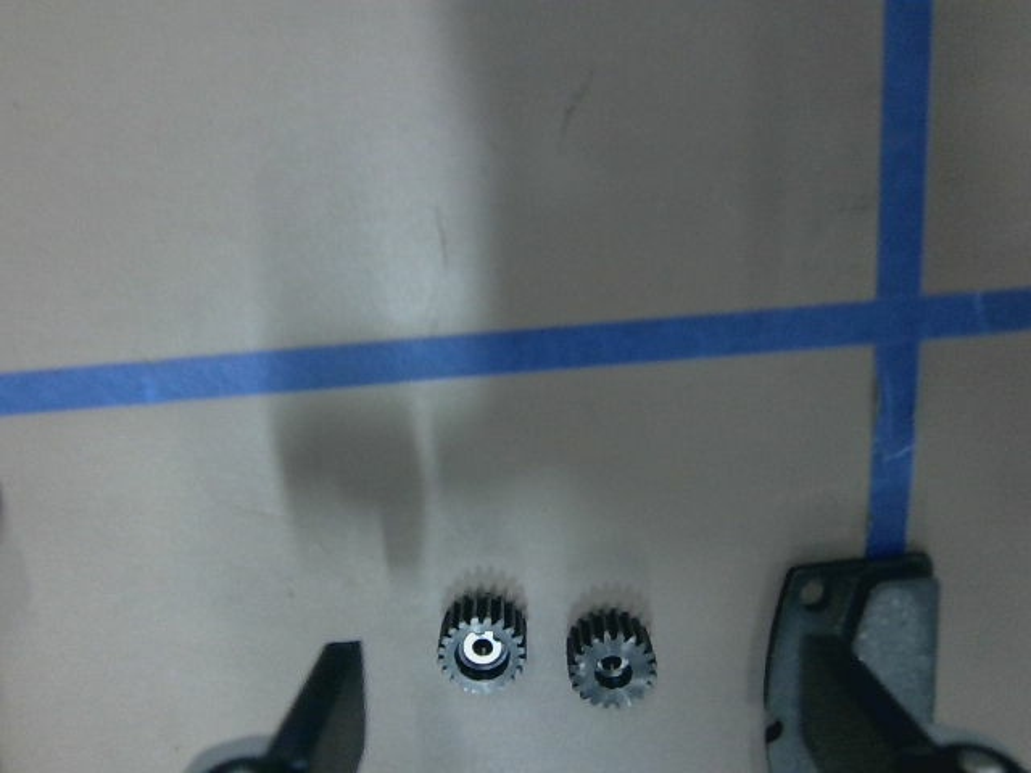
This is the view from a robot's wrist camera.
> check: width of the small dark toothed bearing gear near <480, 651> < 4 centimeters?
yes
